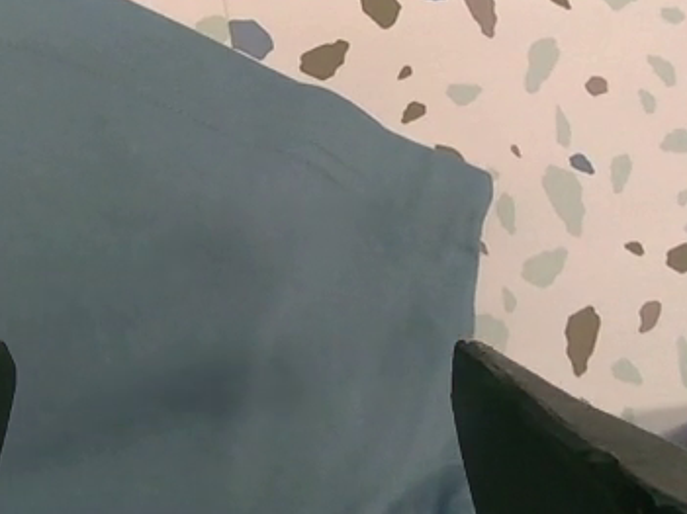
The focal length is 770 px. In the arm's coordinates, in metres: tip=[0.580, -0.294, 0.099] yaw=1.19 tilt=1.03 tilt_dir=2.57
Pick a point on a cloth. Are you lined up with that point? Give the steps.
Cloth: pixel (222, 272)
Where the gripper would land, going straight down: (158, 355)
Offset right in the image ≈ 0.018 m
Offset up in the image ≈ 0.025 m
Image right, in the arm's axes = (cos(yaw), sin(yaw)) = (cos(1.19), sin(1.19)) = (0.372, 0.928)
Image up, in the arm's axes = (-sin(yaw), cos(yaw)) = (-0.928, 0.372)
Move = offset right · image right + offset up · image up = 0.018 · (0.372, 0.928) + 0.025 · (-0.928, 0.372) = (-0.017, 0.026) m
Goal = tip + move = (0.580, -0.294) + (-0.017, 0.026) = (0.563, -0.268) m
Length of the move = √((-0.017)² + 0.026²) = 0.031 m
Lined up (within 0.02 m)? 0.031 ≥ 0.02, so no
